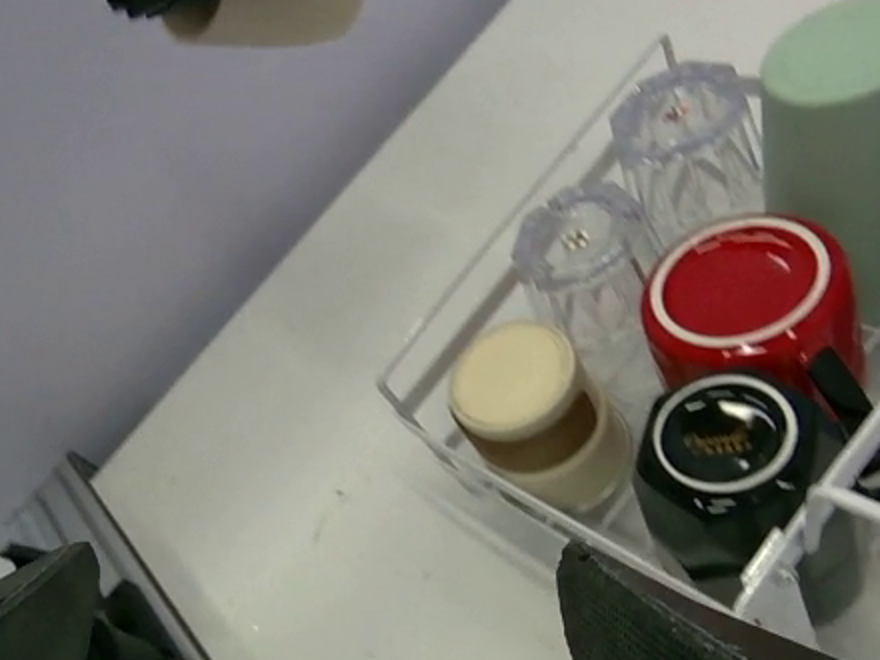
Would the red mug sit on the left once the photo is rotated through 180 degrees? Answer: yes
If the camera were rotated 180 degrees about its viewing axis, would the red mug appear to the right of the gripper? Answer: no
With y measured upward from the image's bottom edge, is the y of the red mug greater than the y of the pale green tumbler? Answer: no
